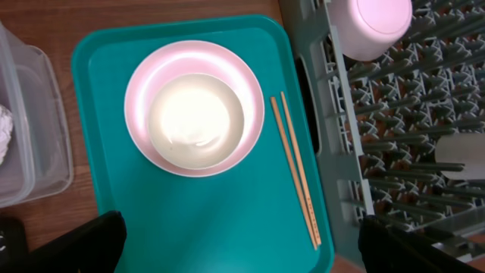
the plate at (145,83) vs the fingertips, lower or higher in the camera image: higher
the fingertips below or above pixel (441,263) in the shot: above
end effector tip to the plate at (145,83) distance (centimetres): 29.3
